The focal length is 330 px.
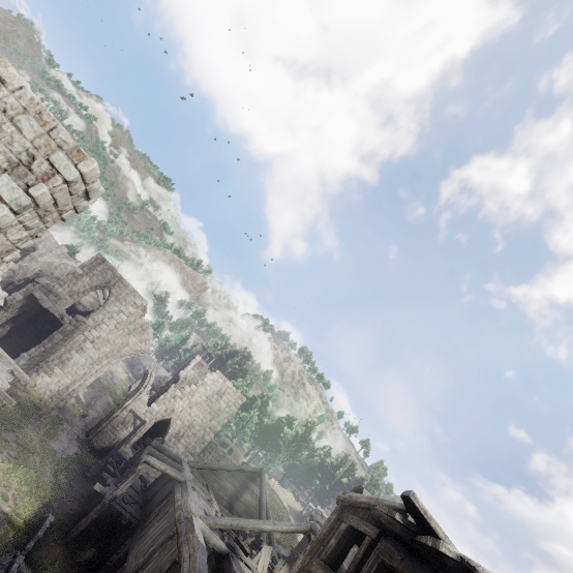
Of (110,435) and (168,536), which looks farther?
(110,435)

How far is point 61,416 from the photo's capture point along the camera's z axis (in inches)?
1022

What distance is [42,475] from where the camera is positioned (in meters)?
18.6

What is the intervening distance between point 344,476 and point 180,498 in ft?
232

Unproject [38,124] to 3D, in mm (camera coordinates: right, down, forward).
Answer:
(-5493, -3576, 7408)

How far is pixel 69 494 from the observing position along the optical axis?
62.7 ft

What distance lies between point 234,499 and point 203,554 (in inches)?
528

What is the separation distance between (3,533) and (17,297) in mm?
13835

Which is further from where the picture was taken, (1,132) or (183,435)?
(183,435)

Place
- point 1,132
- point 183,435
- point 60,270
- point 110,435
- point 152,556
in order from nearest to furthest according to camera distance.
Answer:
point 1,132 < point 152,556 < point 110,435 < point 183,435 < point 60,270

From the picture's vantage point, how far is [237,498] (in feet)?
76.0

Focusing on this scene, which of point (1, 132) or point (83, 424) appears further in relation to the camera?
point (83, 424)

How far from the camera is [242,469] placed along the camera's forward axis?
23502 mm

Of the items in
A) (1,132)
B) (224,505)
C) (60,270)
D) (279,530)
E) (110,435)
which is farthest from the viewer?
(60,270)

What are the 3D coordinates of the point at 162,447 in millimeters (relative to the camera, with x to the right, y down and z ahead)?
(-8311, 10840, 22166)

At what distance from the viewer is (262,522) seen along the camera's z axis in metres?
14.9

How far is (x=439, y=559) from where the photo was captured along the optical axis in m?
5.73

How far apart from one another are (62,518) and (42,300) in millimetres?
13237

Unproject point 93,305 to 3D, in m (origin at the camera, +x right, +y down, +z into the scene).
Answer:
(-22.63, 2.31, 38.92)

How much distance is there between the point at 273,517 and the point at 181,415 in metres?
20.7

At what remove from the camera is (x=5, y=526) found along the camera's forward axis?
14.0m

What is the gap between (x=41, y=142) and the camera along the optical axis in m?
7.38

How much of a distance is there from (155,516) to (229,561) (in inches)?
210
